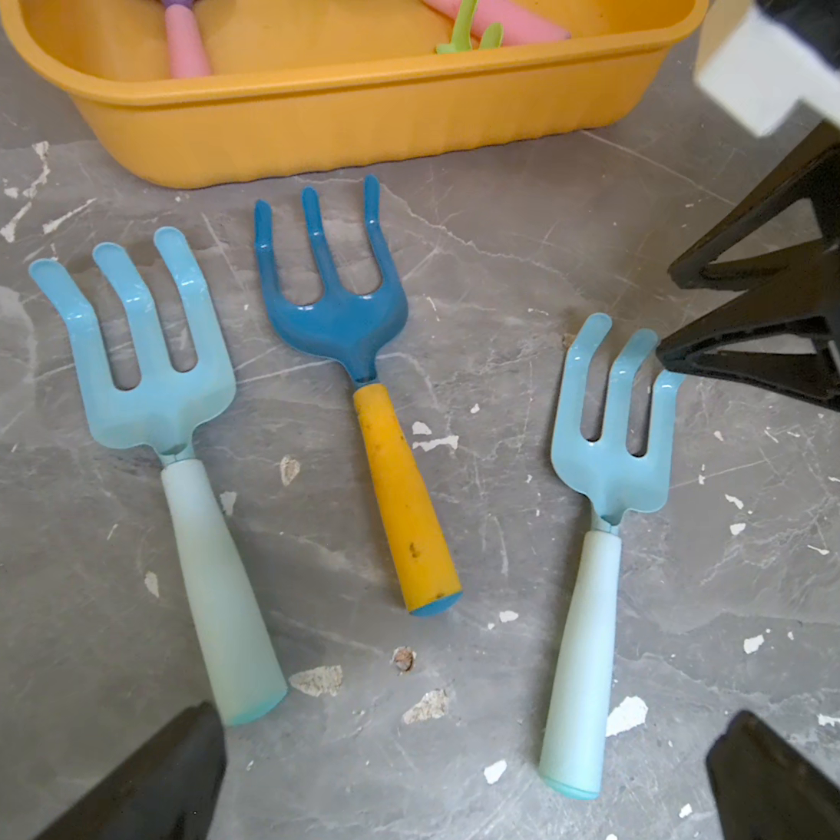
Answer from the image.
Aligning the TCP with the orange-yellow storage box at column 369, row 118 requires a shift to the left.
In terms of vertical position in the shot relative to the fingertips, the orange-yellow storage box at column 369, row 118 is further up.
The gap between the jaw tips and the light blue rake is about 16.1 cm.
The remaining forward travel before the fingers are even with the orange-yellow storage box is 24.3 cm.
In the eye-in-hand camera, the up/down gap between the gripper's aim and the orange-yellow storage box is 10.9 cm up.
